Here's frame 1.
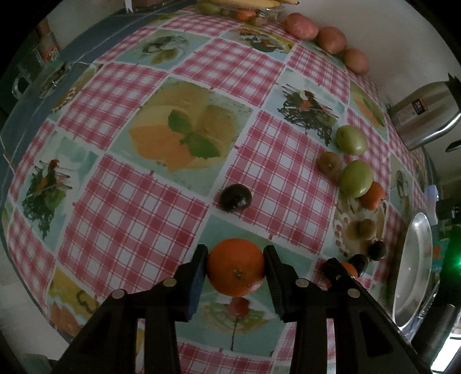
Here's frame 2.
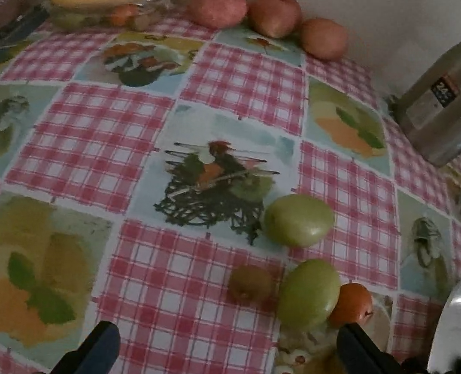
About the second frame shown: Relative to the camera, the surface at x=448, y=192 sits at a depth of 11.7 in.
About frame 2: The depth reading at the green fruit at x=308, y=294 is 5.8 in.
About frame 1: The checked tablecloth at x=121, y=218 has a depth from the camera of 5.3 in.
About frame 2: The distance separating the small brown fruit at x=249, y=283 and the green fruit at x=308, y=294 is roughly 1.5 in.
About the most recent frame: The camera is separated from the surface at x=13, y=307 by 5.0 in.
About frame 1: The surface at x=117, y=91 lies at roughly 6.0 in from the camera.
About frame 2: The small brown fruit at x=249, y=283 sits 6.1 in from the camera.
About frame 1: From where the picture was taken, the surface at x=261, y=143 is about 6.9 in away.
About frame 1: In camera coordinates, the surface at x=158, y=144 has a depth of 6.1 in.
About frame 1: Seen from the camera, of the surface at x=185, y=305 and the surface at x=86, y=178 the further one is the surface at x=86, y=178.
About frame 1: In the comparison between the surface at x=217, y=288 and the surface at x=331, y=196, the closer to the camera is the surface at x=217, y=288.
